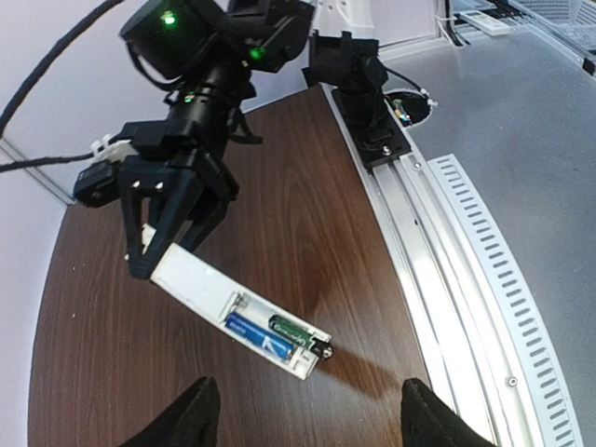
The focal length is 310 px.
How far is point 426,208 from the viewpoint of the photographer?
0.348m

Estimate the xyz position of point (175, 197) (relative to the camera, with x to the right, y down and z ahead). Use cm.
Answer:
(-8.4, -2.3, 19.0)

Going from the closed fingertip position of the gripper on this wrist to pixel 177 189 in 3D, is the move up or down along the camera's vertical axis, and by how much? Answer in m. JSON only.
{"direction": "up", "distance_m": 0.081}

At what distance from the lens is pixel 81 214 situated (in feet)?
1.990

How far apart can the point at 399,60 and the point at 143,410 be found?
0.698 metres

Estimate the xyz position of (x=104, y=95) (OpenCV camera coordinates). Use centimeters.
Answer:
(-41.9, -28.6, 51.8)

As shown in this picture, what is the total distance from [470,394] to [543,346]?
0.284 feet

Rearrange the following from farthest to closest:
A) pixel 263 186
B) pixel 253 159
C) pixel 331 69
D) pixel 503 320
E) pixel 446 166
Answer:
pixel 253 159
pixel 263 186
pixel 446 166
pixel 331 69
pixel 503 320

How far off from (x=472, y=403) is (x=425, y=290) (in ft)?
0.411

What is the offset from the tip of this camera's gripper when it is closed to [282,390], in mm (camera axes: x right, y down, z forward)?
(-25, 109, 201)

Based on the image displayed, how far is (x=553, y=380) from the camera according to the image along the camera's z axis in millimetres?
209

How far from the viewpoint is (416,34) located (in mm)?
540

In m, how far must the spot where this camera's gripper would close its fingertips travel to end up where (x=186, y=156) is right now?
0.163

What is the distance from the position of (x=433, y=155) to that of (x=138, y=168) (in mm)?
344

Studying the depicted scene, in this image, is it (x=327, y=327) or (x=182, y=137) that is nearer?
(x=182, y=137)

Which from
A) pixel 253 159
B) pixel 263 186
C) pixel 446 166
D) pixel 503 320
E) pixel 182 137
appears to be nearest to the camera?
pixel 182 137

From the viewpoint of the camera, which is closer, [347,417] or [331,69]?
[347,417]

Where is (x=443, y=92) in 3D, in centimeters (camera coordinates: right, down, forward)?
(22.1, -22.5, 43.6)

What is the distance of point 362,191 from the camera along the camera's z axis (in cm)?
39.0

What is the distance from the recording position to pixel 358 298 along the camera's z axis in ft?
1.057

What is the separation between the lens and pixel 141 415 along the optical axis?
12.56 inches

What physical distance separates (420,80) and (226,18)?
37.7 cm

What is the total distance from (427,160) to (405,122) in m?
0.083

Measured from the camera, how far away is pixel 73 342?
0.418 metres

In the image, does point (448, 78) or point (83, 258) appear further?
point (83, 258)

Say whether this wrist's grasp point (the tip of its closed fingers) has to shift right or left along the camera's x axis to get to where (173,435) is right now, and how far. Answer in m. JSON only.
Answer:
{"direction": "left", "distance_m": 0.033}

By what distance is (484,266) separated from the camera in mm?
290
